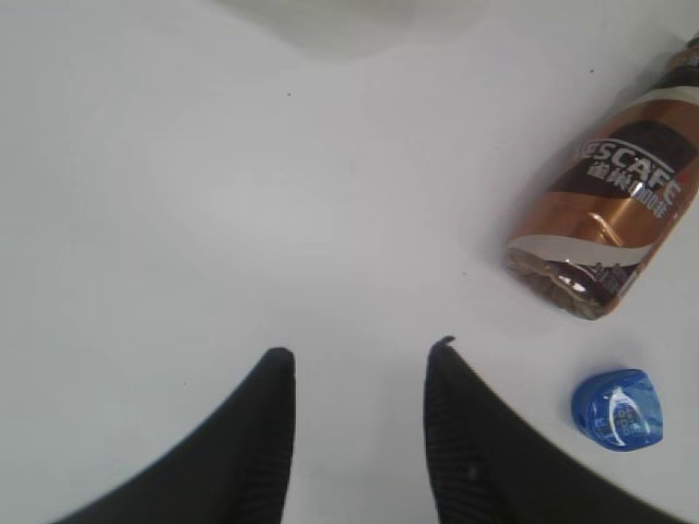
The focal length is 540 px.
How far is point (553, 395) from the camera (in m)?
0.286
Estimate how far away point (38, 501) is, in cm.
28.0
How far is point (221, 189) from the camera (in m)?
0.292
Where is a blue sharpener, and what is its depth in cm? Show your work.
Pixel: (619, 411)
Edge pixels: (574, 421), (660, 402)
Apparent span = sqrt((660 - 574)^2 + (421 - 402)^2) = 88 px
Physical span: about 4.3 cm
Depth = focal length * physical span / apparent span = 540 * 4.3 / 88 = 26.4 cm
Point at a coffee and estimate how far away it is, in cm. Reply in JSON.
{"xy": [613, 217], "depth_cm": 23.5}
